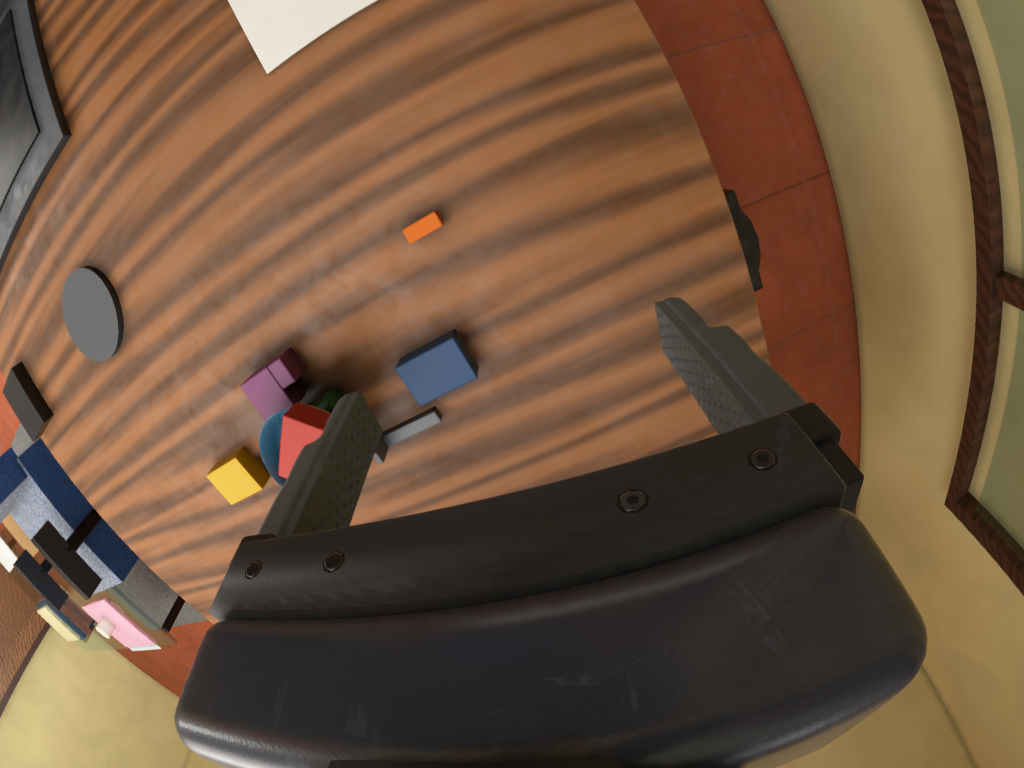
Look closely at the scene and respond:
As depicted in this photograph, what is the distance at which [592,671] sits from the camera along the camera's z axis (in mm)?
40

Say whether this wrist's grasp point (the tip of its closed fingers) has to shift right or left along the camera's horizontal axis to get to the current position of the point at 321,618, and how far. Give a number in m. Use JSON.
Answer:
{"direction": "left", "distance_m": 0.029}

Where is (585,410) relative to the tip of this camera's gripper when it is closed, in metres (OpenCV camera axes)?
(0.085, 0.035, 0.334)

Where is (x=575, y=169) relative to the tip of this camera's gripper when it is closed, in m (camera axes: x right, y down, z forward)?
(0.061, -0.197, 0.219)

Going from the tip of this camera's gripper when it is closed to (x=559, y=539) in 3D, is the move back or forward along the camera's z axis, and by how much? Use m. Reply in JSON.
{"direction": "back", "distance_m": 0.098}

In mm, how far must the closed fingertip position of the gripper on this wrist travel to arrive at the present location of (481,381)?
315

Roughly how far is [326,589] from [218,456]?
1.915ft

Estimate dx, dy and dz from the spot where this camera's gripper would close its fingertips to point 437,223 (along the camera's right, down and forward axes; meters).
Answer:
(-0.067, -0.142, 0.222)

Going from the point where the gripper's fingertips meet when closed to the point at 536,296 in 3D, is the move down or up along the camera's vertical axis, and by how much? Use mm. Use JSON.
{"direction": "up", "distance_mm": 82}

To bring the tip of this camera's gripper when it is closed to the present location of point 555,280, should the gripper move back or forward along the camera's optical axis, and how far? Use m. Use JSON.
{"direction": "forward", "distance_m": 0.267}

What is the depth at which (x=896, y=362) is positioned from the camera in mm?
1087

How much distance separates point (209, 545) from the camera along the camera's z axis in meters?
0.586

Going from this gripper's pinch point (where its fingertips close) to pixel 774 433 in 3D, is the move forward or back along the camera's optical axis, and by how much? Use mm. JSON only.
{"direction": "back", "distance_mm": 96}

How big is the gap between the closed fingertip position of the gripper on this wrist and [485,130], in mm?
304

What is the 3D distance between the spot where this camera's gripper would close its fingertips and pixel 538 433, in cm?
35.2

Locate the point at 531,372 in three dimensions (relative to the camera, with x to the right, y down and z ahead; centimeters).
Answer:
(2.1, -1.2, 46.7)

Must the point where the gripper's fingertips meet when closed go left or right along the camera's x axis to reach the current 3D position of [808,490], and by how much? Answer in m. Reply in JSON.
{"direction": "right", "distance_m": 0.042}

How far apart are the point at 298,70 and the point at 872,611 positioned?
1.635 ft

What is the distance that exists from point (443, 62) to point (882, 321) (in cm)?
152.4

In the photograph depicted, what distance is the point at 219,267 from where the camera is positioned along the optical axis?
395 mm
